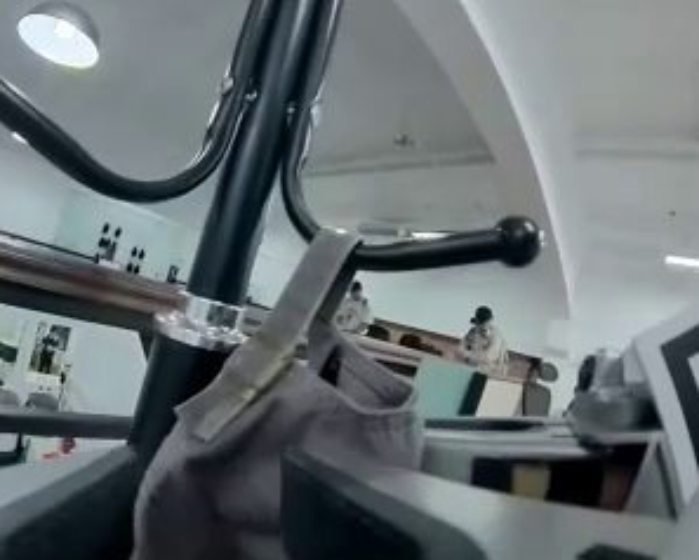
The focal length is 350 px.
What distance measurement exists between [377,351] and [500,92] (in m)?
1.300

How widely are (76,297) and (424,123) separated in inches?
142.01

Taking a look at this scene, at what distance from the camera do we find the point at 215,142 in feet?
0.523

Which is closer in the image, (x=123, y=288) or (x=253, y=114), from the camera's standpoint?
(x=253, y=114)

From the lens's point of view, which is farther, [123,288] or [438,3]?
[438,3]

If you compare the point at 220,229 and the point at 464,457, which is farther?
the point at 220,229

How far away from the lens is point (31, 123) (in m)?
0.091

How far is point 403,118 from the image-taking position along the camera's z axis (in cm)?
343.9

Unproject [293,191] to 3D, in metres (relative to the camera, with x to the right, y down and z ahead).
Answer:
(-0.026, -0.044, 0.173)

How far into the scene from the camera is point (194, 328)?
0.501 ft

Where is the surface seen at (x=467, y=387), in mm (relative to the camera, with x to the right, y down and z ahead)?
(460, 398, 1401)

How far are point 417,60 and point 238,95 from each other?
2991mm

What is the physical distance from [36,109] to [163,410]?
0.486ft

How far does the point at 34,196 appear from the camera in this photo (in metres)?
3.388

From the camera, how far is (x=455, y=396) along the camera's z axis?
4.177 feet

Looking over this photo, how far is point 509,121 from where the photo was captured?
1716 mm

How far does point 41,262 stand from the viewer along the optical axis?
12.10 inches
